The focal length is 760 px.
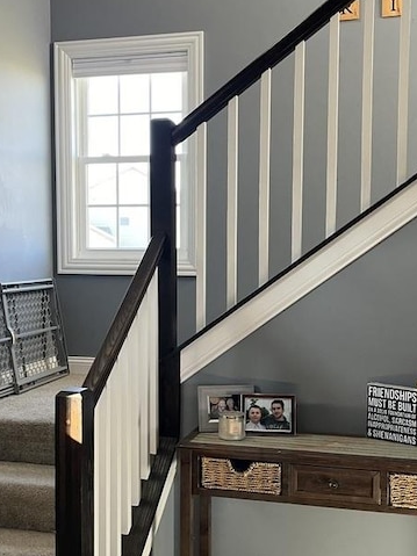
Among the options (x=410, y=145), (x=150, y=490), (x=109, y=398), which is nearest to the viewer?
(x=109, y=398)

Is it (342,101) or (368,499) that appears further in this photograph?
(342,101)

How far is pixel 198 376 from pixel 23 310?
1.39m

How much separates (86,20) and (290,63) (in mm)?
1244

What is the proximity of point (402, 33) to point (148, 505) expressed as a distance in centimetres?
190

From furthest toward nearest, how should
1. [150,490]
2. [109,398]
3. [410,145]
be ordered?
[410,145] → [150,490] → [109,398]

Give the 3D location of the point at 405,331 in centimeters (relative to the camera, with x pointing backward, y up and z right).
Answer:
(-277, -20, 72)

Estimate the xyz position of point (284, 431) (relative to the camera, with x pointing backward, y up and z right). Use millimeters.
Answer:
(-2773, -565, 277)

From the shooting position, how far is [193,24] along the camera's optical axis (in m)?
4.20

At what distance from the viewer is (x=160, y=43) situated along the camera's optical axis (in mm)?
4237

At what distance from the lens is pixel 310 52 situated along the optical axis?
13.0ft

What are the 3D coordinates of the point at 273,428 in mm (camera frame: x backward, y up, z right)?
(-2774, -556, 239)

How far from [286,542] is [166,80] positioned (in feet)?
8.68

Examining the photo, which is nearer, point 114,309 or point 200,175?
point 200,175

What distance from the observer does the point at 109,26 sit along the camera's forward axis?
433 centimetres

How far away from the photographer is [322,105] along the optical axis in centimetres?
398

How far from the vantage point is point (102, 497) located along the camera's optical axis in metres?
2.37

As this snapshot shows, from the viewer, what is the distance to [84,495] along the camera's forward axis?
86.2 inches

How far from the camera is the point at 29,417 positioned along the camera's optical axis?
326 centimetres

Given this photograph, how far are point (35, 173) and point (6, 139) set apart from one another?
35cm

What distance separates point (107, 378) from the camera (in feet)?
7.72

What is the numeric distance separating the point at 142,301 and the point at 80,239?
1.89m

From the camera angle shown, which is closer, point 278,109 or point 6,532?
point 6,532
